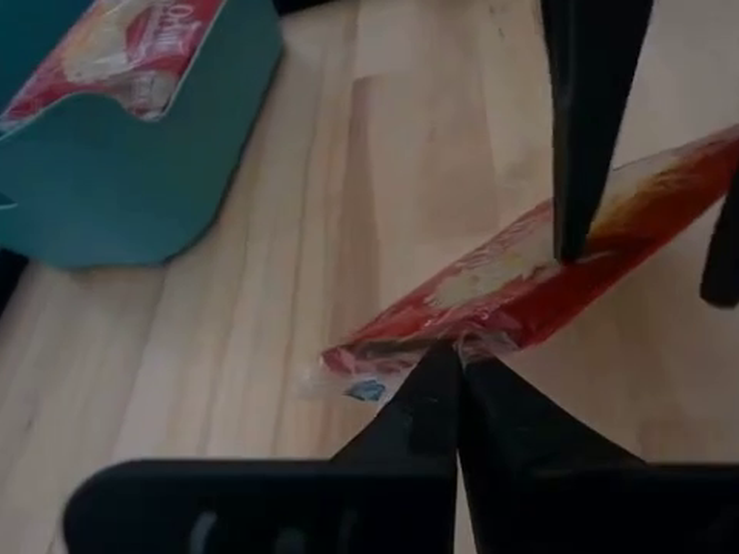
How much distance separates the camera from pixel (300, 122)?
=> ~14.2 in
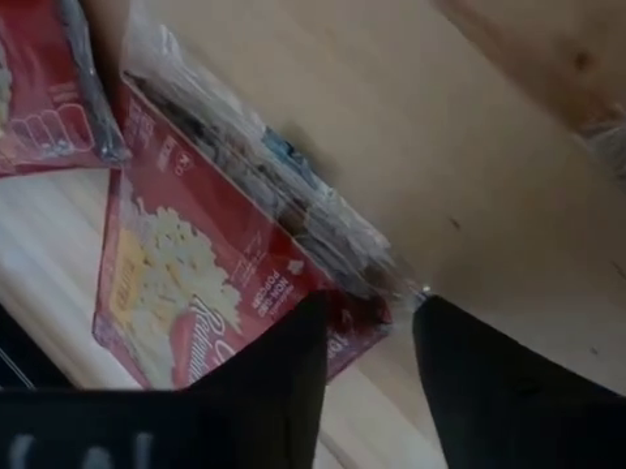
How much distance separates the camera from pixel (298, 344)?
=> ~2.9 in
